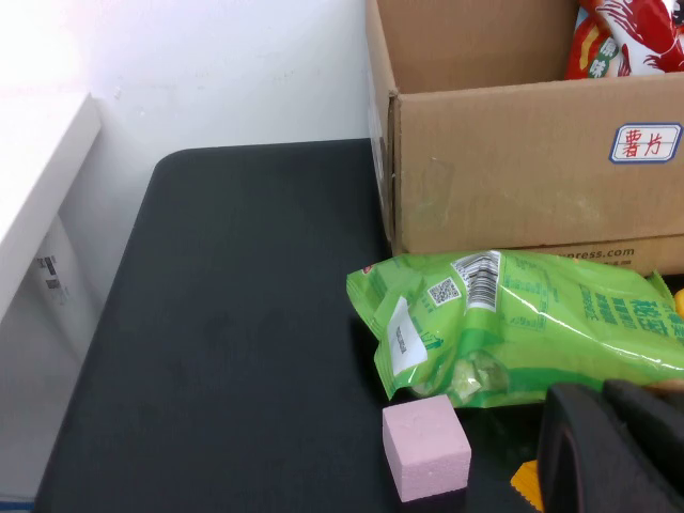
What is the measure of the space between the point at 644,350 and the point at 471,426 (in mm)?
96

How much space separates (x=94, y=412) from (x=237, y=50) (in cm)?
33.5

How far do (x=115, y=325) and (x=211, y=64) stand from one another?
0.858 ft

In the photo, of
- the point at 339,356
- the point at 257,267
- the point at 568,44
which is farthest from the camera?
the point at 568,44

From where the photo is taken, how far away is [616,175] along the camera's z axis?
385mm

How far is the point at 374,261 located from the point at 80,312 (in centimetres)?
30.2

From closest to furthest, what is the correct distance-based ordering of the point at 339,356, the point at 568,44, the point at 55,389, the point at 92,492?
the point at 92,492, the point at 339,356, the point at 568,44, the point at 55,389

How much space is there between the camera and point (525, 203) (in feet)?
1.281

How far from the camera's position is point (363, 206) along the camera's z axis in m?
0.521

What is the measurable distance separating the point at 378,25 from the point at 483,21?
0.466ft

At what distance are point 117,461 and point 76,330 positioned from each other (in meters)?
0.294

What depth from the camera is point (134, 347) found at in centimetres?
40.7

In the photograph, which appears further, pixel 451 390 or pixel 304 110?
pixel 304 110

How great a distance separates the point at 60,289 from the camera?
574 millimetres

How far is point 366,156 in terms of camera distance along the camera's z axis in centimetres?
58.3

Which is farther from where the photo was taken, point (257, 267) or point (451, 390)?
point (257, 267)

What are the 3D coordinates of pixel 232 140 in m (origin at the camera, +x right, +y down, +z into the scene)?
(-0.101, -0.119, 0.616)

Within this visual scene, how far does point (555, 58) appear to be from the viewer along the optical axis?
0.566 meters

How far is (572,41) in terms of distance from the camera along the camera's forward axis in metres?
0.555

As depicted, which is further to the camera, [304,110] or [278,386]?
[304,110]

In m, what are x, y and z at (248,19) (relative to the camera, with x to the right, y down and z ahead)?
(-0.075, -0.206, 0.546)

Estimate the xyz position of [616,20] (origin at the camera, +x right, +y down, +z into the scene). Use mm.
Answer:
(206, -181, 481)

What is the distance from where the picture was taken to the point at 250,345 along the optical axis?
403 millimetres
